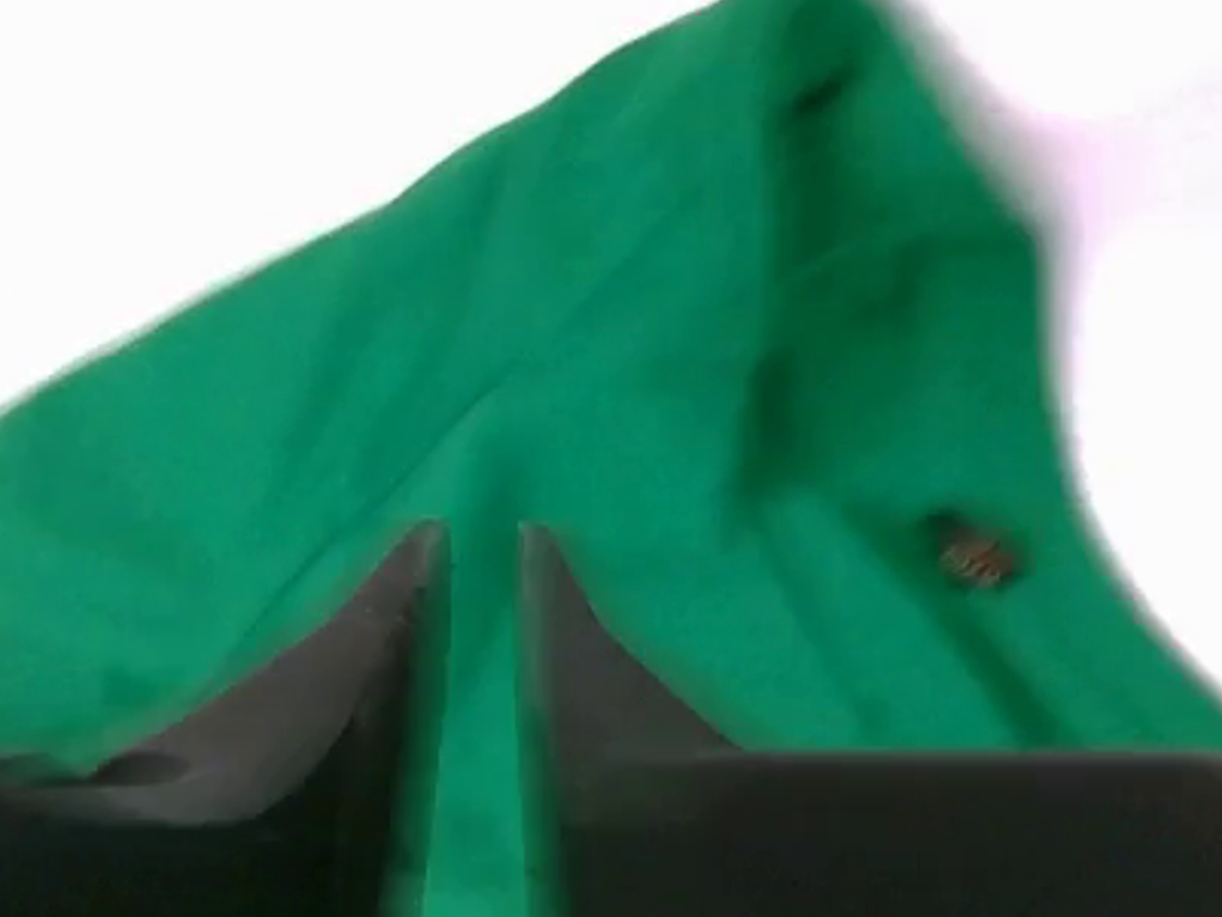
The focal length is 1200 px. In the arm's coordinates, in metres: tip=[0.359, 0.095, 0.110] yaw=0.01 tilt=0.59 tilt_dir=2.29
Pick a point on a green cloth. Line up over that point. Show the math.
Green cloth: at (705, 321)
Spot straight below the gripper: (688, 316)
Offset right in the image ≈ 0.003 m
Offset up in the image ≈ 0.000 m
Image right, in the arm's axes = (cos(yaw), sin(yaw)) = (cos(0.01), sin(0.01)) = (1.000, 0.010)
Image up, in the arm's axes = (-sin(yaw), cos(yaw)) = (-0.010, 1.000)
Move = offset right × image right + offset up × image up = 0.003 × (1.000, 0.010) + 0.000 × (-0.010, 1.000) = (0.003, 0.000) m
New position = tip + move = (0.359, 0.095) + (0.003, 0.000) = (0.362, 0.095) m
Length of the move = √(0.003² + 0.000²) = 0.003 m
Lined up to begin with (within 0.02 m)? 0.003 < 0.02, so yes
